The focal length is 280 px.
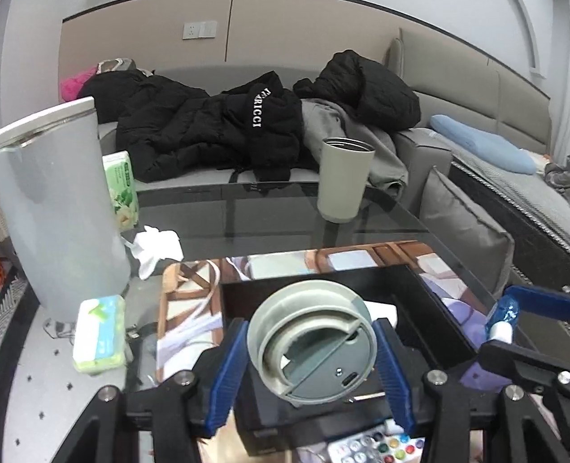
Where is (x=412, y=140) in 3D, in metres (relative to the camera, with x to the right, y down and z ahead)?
(0.437, -0.330, 0.854)

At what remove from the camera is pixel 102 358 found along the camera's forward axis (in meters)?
0.173

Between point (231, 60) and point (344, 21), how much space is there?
2.126 ft

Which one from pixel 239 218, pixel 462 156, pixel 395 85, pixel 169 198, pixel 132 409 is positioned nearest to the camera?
pixel 132 409

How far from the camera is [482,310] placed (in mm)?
286

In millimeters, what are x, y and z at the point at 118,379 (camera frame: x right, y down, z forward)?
(-158, 131, 193)

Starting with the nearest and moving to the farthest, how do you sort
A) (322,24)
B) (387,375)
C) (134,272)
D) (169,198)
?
(387,375), (134,272), (169,198), (322,24)

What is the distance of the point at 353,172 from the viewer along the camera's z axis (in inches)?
15.93

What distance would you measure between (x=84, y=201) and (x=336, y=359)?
26.9 cm

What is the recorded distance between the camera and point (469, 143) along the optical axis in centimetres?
103.2

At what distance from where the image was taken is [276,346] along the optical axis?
98 millimetres

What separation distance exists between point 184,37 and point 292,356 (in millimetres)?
1551

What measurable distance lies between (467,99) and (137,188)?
1.831 meters

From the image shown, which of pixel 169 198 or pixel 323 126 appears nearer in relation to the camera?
pixel 169 198

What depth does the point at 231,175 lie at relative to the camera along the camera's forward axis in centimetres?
82.9

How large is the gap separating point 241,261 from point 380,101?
2.439ft

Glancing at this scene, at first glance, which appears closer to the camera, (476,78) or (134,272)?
(134,272)

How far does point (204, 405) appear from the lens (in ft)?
0.216

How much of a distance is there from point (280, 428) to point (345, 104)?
3.096ft

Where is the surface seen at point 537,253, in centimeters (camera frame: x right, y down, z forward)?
(79.3, 5.0, 59.2)

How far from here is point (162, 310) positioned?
270 mm

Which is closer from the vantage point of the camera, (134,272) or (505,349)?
(505,349)

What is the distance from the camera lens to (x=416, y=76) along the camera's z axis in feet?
4.033
